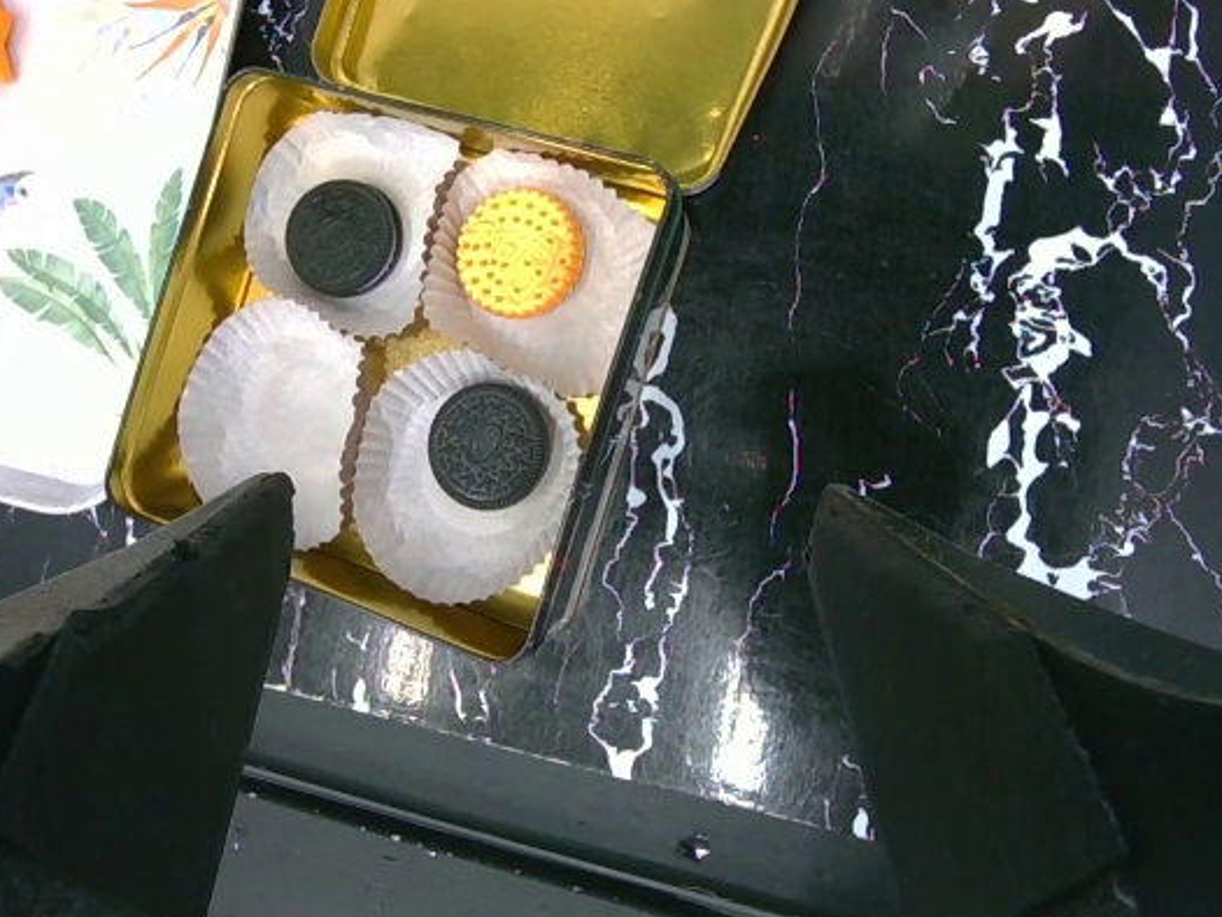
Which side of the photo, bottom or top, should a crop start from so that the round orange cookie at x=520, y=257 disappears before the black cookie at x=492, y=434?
top

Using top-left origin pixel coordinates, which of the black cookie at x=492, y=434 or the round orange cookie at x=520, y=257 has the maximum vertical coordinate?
the black cookie

